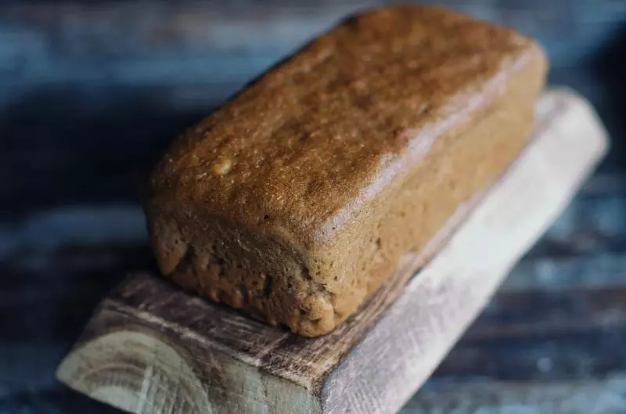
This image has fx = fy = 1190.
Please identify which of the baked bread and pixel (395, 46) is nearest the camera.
The baked bread
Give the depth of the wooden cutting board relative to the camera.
About 0.480 metres
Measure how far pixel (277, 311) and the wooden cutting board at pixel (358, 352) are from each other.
About 0.037 metres
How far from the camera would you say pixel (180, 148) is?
About 0.499 metres
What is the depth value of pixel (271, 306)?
About 0.486 metres
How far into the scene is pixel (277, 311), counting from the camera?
About 0.485 metres
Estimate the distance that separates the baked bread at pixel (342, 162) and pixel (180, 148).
About 0.069 metres
